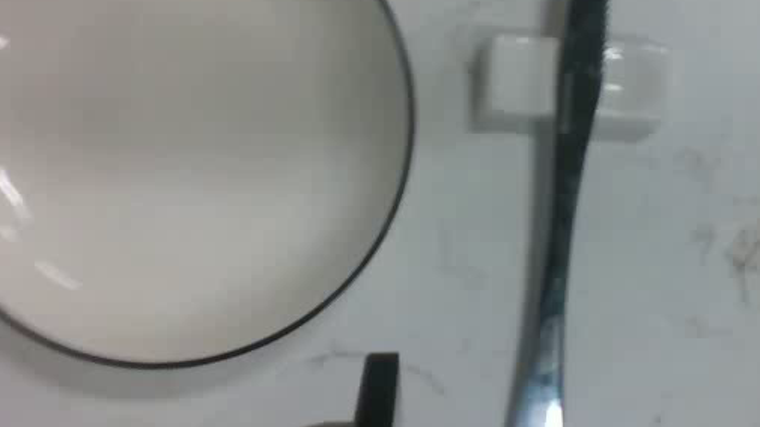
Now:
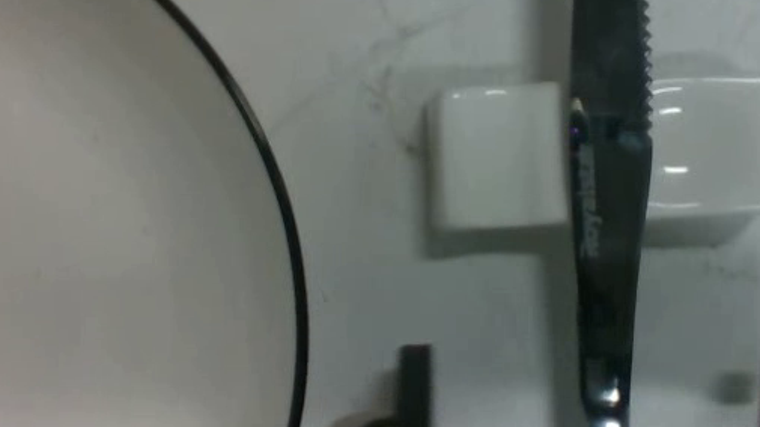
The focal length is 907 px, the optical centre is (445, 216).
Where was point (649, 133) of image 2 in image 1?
[603, 67]
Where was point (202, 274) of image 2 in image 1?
[348, 122]
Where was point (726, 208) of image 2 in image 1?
[638, 116]
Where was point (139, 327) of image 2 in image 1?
[310, 147]
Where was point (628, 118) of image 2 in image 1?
[593, 58]
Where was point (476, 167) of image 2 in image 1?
[507, 79]
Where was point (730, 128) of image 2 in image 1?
[645, 74]
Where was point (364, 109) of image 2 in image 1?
[446, 43]
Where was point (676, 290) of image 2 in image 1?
[608, 165]
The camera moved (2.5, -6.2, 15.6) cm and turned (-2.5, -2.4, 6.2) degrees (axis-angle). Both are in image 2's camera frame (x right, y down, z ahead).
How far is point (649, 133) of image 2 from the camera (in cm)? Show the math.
Same point in image 1: (603, 67)
Lens distortion: small
Corrected for the turn = (603, 67) rotated by (2.5, 2.4, -6.2) degrees = (624, 6)
Parallax in y = 6 - 133 = -127 px
Pixels from centre = 6 - 216 = -210 px
Depth = (focal length · move down - pixels from centre · move ahead) / parallax = (907 · (-6.2) - (-210) · 15.6) / (-127) = (-5623.4 - (-3276)) / (-127) = -2347.4 / (-127) = 18.5 cm
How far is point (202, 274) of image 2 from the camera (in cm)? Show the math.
Same point in image 1: (348, 122)
Lens distortion: small
Corrected for the turn = (348, 122) rotated by (2.5, 2.4, -6.2) degrees = (374, 91)
Parallax in y = 91 - 274 = -183 px
Pixels from centre = 91 - 216 = -125 px
Depth = (focal length · move down - pixels from centre · move ahead) / parallax = (907 · (-6.2) - (-125) · 15.6) / (-183) = (-5623.4 - (-1950)) / (-183) = -3673.4 / (-183) = 20.1 cm
